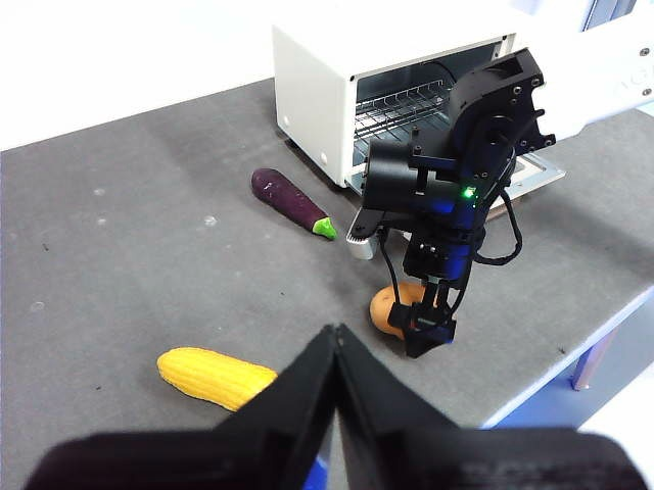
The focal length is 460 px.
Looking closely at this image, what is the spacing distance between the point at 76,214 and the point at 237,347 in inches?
13.23

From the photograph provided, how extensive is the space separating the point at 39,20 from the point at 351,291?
2.009ft

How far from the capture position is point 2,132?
74.9 cm

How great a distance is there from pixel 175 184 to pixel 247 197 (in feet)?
0.388

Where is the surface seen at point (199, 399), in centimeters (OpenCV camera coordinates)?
(-13.5, 15.5, 46.8)

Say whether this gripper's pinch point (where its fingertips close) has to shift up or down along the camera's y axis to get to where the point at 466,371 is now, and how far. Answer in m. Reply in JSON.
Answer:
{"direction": "down", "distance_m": 0.105}

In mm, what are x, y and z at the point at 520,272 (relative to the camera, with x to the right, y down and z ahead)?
(240, 34, 601)

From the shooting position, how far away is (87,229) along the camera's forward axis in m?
0.641

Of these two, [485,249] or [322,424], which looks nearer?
[322,424]

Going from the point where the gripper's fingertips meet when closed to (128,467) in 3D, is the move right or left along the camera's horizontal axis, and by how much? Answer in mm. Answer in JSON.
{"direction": "left", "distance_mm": 24}

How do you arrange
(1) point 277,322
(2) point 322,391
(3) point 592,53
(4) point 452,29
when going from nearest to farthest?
(2) point 322,391 < (3) point 592,53 < (1) point 277,322 < (4) point 452,29

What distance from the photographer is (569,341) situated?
527 millimetres

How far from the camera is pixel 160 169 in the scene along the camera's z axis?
2.428ft

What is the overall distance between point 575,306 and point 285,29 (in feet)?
1.715

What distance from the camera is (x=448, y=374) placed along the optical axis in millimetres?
496

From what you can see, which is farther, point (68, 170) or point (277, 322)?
point (68, 170)

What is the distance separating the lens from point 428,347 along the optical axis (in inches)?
18.55

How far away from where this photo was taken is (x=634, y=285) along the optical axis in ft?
1.930

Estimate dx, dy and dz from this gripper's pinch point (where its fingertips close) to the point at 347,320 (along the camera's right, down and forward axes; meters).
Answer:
(0.015, 0.058, 0.420)

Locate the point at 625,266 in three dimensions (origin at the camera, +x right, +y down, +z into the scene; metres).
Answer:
(0.381, 0.028, 0.611)

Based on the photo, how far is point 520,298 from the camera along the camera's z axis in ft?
1.868

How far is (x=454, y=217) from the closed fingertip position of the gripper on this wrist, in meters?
0.298

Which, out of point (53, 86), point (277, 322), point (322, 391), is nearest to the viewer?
point (322, 391)

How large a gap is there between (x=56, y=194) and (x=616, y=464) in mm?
786

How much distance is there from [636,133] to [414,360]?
0.655m

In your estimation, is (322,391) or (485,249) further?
(485,249)

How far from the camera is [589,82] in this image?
13.31 inches
